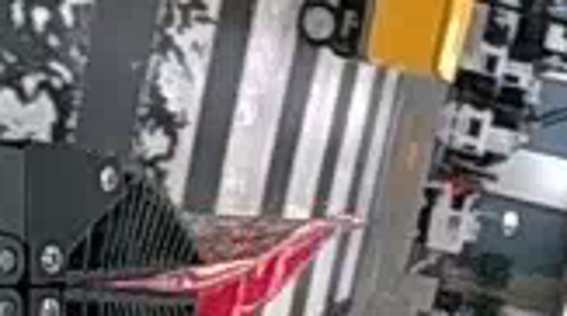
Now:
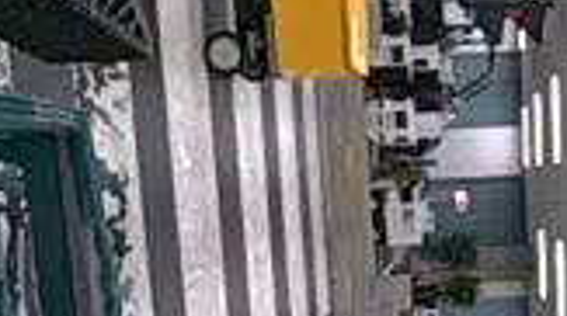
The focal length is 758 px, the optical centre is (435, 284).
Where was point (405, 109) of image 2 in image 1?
[482, 119]
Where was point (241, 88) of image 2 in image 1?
[326, 60]
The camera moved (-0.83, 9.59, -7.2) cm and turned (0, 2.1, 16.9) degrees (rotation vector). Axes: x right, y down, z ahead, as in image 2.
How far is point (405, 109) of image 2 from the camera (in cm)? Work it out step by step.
Same point in image 1: (482, 119)
Lens distortion: small
Corrected for the turn = (482, 119) rotated by (0, -2.1, -16.9) degrees = (405, 117)
Parallax in y = 117 − 109 = 8 px, too small to triangulate
Estimated depth ≈ 899.3 cm
